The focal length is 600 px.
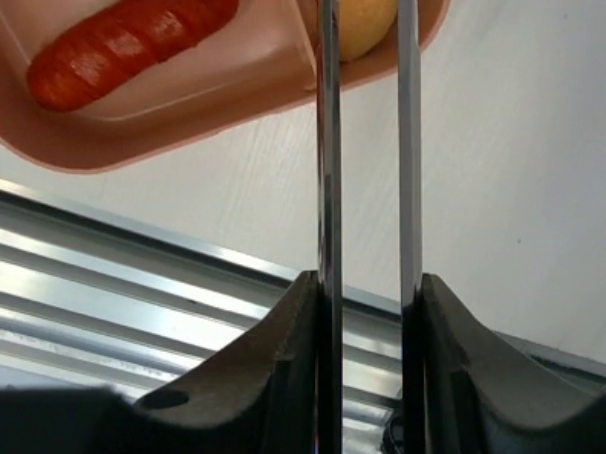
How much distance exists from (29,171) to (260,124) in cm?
11.2

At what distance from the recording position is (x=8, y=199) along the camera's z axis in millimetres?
315

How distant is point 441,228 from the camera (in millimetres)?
310

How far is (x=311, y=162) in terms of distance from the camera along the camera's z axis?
0.293 meters

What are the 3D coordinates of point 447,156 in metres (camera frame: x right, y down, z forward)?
(0.072, -0.035, 0.290)

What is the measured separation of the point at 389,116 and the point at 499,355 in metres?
0.204

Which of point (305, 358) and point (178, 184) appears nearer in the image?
point (305, 358)

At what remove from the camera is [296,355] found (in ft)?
0.311

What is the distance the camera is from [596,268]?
321 millimetres

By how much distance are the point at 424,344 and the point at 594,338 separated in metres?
0.278

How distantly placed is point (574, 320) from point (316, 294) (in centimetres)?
26.6

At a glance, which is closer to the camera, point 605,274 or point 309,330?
point 309,330

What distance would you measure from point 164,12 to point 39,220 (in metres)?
0.142

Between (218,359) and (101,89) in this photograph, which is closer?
(218,359)

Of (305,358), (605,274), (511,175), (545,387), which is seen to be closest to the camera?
(545,387)

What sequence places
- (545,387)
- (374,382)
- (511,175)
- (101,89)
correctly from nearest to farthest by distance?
1. (545,387)
2. (101,89)
3. (511,175)
4. (374,382)

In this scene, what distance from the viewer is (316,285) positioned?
0.137 m

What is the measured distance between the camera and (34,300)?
1.100ft

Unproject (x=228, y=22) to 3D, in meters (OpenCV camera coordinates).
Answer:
(-0.030, -0.083, 0.246)

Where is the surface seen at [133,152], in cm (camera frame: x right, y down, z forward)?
(-6.8, -3.1, 25.3)

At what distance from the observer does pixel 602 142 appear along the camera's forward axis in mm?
284

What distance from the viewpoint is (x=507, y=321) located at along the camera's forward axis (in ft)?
1.115

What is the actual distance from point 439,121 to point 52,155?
16.9 centimetres
